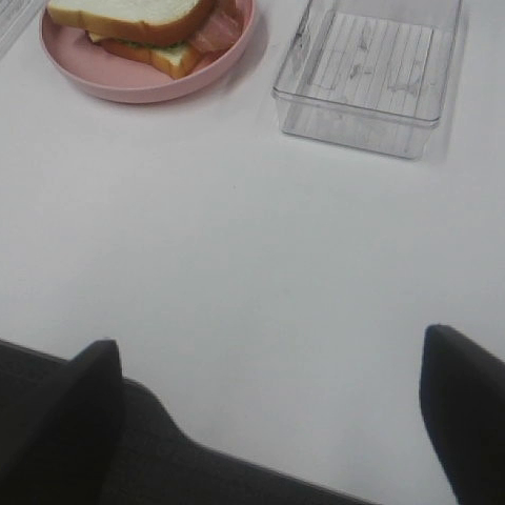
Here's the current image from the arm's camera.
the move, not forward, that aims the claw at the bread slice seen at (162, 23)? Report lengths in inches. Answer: 3.0 inches left, then 3.1 inches up.
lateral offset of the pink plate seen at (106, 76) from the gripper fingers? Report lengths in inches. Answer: 5.2 inches left.
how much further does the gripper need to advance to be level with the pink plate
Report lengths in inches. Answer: 15.9 inches.
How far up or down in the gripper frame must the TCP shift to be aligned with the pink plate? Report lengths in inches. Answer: 1.4 inches up.
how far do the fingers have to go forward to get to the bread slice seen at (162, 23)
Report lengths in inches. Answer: 15.4 inches.
